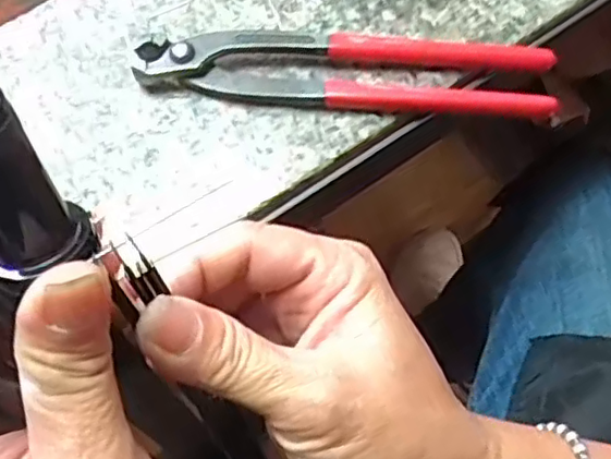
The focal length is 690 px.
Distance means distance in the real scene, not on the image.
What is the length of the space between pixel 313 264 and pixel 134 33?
0.671 feet

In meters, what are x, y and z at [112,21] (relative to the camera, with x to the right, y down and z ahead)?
(-0.098, -0.106, 0.354)

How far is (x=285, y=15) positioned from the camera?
0.352m

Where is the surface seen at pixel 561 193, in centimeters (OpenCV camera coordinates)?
(18.1, -2.5, 48.4)

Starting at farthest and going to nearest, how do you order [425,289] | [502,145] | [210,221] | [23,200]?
1. [502,145]
2. [425,289]
3. [210,221]
4. [23,200]

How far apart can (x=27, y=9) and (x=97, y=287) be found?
0.266 metres

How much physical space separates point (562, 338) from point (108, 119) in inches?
12.04

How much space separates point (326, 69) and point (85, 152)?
122mm

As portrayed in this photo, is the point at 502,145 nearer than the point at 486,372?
No

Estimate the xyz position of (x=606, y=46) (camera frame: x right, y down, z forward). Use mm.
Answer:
(397, -241, 904)

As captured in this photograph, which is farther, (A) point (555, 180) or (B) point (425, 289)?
(B) point (425, 289)

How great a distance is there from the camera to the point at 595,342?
425mm

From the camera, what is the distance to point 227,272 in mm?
195

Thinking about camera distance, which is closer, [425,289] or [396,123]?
[396,123]

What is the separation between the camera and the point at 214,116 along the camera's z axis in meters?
0.332

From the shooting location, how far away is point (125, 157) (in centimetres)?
32.5

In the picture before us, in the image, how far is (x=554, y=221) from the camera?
18.68 inches

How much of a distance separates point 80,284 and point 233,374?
5.4 cm

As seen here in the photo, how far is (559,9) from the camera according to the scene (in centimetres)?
34.9

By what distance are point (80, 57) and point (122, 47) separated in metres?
0.021

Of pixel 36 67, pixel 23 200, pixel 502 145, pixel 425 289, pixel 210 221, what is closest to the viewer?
pixel 23 200

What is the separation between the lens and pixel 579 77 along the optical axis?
37.56 inches

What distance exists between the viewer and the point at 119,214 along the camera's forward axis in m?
0.314
